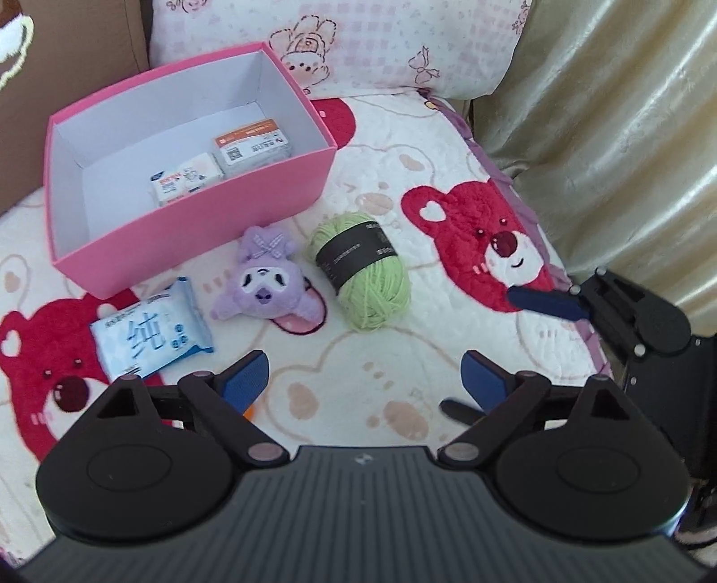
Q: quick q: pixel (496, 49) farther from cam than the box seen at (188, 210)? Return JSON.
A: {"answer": true}
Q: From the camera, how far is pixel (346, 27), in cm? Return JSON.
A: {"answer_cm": 36.8}
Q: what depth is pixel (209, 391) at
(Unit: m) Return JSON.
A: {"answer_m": 0.083}
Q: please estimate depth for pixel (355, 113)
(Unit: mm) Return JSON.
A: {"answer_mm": 468}
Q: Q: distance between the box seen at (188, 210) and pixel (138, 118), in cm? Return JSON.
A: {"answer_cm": 21.1}
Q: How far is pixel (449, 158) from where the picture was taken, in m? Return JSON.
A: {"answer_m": 0.483}
